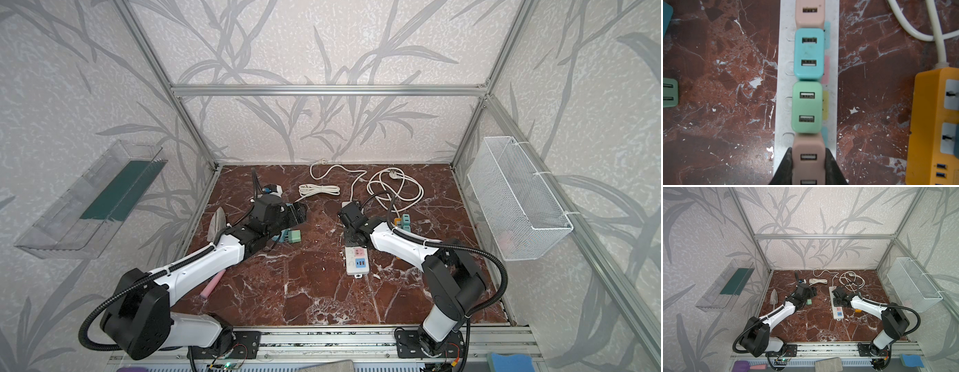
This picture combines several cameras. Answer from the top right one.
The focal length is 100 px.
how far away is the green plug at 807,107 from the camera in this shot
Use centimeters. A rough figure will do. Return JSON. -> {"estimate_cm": 8}
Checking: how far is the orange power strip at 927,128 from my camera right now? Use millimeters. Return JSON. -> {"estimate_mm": 133}
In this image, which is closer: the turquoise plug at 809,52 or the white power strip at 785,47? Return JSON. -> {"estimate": "turquoise plug"}
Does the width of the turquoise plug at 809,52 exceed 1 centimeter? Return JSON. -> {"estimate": true}
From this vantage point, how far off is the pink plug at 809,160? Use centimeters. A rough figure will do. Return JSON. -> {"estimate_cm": 8}
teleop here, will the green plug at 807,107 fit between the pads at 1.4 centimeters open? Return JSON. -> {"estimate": false}
